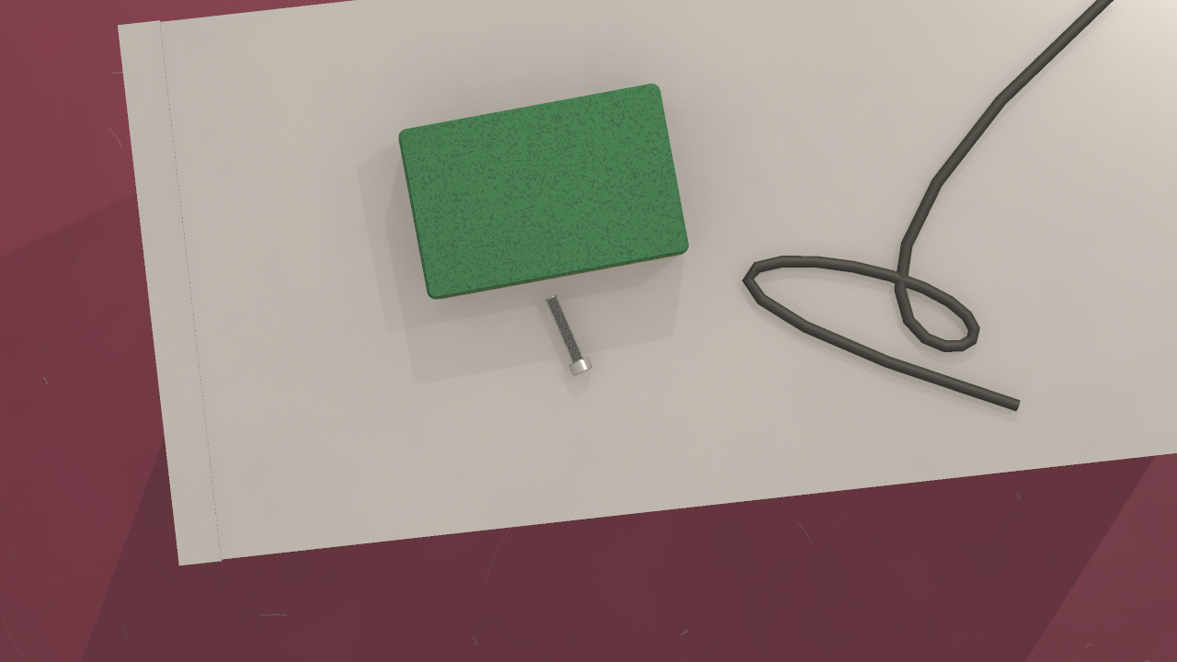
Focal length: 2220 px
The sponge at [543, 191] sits 0.768 m from the camera.
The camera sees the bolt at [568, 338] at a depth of 0.787 m.
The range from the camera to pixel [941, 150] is 0.792 m.
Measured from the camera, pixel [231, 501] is 0.793 m away.
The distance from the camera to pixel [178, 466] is 0.793 m.
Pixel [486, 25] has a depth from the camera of 0.791 m.
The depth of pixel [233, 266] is 0.792 m.
